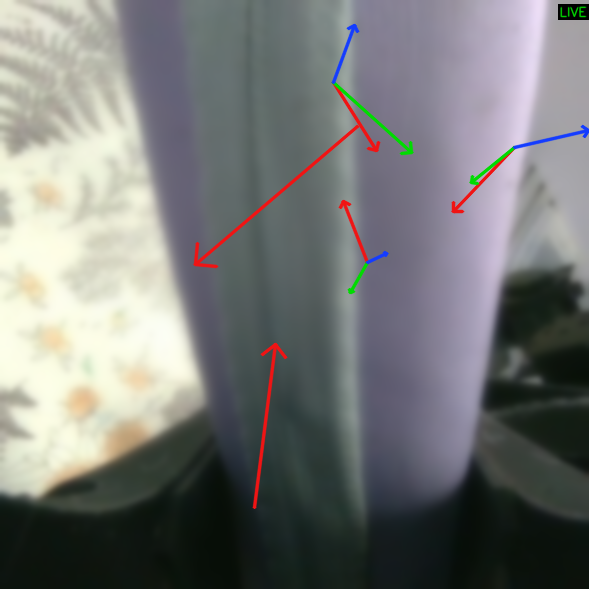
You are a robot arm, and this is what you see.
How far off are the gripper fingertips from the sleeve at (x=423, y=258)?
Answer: Around 0.087 m.
